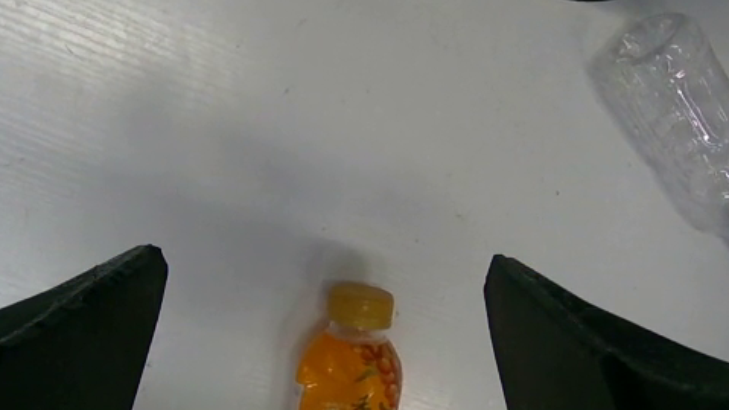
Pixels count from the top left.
After going 0.04m forward, am I still short of the orange juice bottle at pixel (349, 375)?
A: No
B: Yes
B
how far left or right do the fingers have to go to be in line with the orange juice bottle at pixel (349, 375)
right: 0.007m
